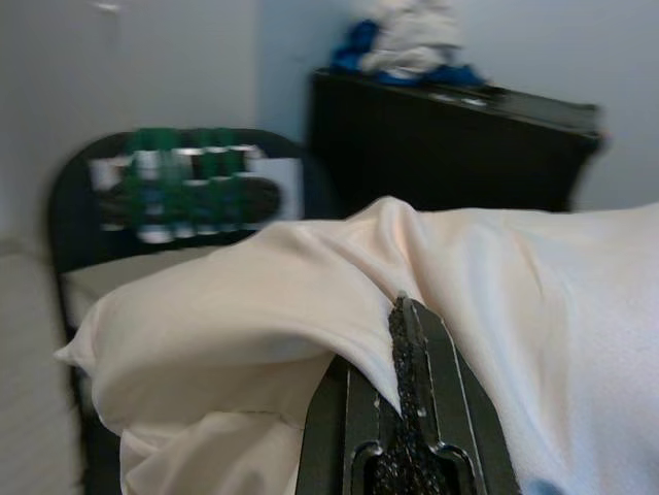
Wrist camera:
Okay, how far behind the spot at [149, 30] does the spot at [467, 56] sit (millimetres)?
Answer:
Approx. 151 mm
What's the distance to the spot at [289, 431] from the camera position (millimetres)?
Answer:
Approx. 100 mm
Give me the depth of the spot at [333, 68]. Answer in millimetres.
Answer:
Approx. 780 mm
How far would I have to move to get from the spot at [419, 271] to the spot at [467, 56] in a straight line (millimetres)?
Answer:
Approx. 928 mm
